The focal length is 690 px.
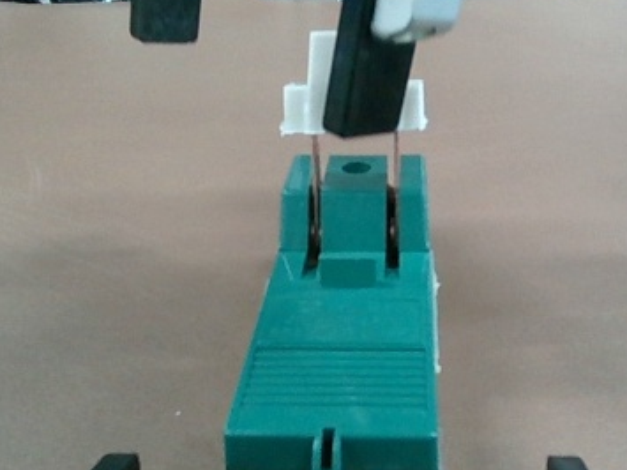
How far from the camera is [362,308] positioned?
0.549 ft

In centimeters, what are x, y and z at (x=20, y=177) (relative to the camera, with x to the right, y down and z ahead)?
(-13.5, -2.7, 33.2)

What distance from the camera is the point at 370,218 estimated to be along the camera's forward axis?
186 mm

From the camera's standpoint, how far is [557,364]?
0.188 m

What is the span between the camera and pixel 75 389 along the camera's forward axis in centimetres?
19.6

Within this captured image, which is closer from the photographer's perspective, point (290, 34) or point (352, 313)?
point (352, 313)

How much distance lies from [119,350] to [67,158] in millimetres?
169

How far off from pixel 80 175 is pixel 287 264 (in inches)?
6.98

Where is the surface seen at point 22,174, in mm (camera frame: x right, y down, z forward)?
(-135, -28, 334)

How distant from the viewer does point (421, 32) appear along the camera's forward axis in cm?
16.6

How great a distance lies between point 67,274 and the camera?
0.251 meters

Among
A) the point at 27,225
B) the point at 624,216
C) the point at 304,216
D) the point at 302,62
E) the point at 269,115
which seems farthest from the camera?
the point at 302,62

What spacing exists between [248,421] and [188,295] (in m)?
0.101

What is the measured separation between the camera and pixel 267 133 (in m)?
0.366

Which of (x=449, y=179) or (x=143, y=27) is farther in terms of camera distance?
(x=449, y=179)

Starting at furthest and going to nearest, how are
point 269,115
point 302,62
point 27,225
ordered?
point 302,62
point 269,115
point 27,225

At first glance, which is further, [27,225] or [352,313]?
[27,225]

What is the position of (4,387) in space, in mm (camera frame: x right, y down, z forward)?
(-85, 42, 198)

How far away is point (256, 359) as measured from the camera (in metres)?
0.154

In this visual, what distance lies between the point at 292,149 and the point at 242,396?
0.703 ft

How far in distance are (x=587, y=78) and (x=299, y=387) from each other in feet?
1.187

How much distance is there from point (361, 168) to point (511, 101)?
0.221 metres

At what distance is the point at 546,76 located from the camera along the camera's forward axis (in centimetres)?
43.6
